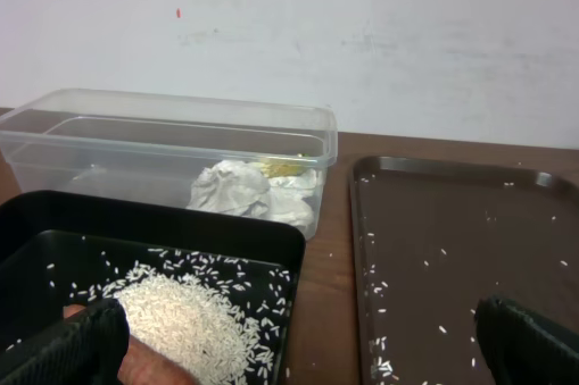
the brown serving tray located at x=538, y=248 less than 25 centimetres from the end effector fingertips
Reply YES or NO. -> NO
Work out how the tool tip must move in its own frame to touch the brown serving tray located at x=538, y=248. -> right: 24.9 centimetres, down: 15.4 centimetres, forward: 24.4 centimetres
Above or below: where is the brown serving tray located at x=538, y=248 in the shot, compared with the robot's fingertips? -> above
